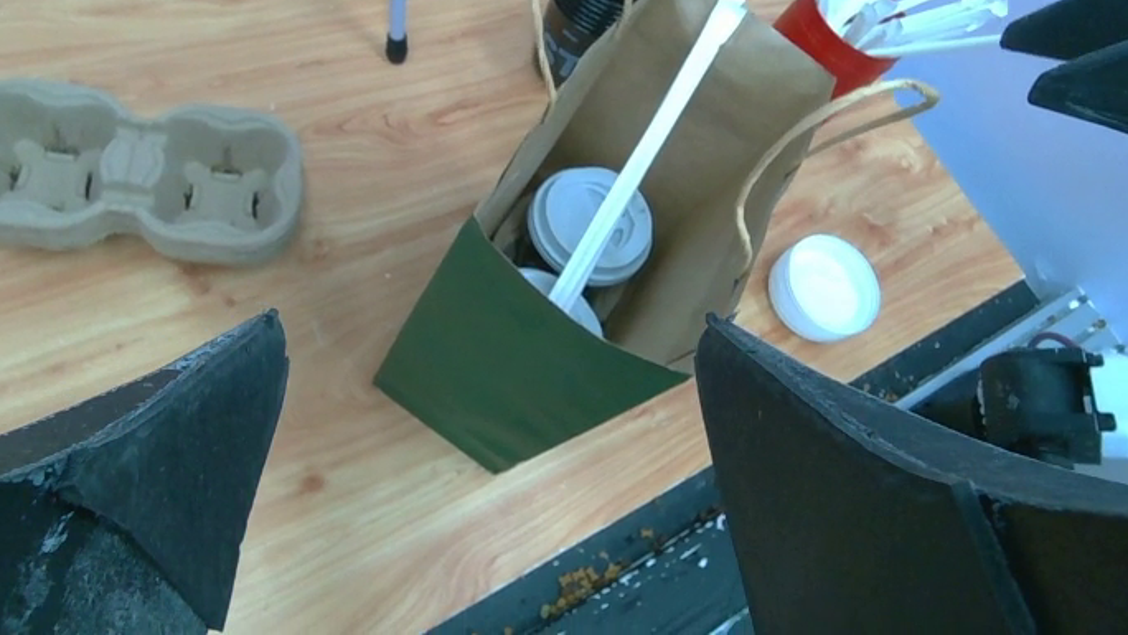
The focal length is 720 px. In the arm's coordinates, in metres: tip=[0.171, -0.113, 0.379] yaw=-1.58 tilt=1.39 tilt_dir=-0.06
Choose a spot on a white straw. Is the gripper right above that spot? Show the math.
White straw: at (729, 9)
Going straight down, the gripper lands at: (341, 530)
Error right in the image ≈ 0.163 m
Error up in the image ≈ 0.246 m
Image right, in the arm's axes = (cos(yaw), sin(yaw)) = (cos(-1.58), sin(-1.58)) = (-0.009, -1.000)
Image up, in the arm's axes = (-sin(yaw), cos(yaw)) = (1.000, -0.009)
Move = error right × image right + error up × image up = 0.163 × (-0.009, -1.000) + 0.246 × (1.000, -0.009) = (0.245, -0.165) m
Goal = tip + move = (0.171, -0.113) + (0.245, -0.165) = (0.416, -0.278) m
Length of the move = √(0.245² + (-0.165)²) = 0.295 m
Lined up (within 0.02 m)? 0.295 ≥ 0.02, so no
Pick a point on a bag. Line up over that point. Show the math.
Bag: at (507, 378)
Going straight down, the gripper lands at: (341, 530)
Error right in the image ≈ 0.062 m
Error up in the image ≈ 0.056 m
Image right, in the arm's axes = (cos(yaw), sin(yaw)) = (cos(-1.58), sin(-1.58)) = (-0.009, -1.000)
Image up, in the arm's axes = (-sin(yaw), cos(yaw)) = (1.000, -0.009)
Move = error right × image right + error up × image up = 0.062 × (-0.009, -1.000) + 0.056 × (1.000, -0.009) = (0.055, -0.063) m
Goal = tip + move = (0.171, -0.113) + (0.055, -0.063) = (0.226, -0.176) m
Length of the move = √(0.055² + (-0.063)²) = 0.084 m
Lined up before the move (within 0.02 m)? 0.084 ≥ 0.02, so no
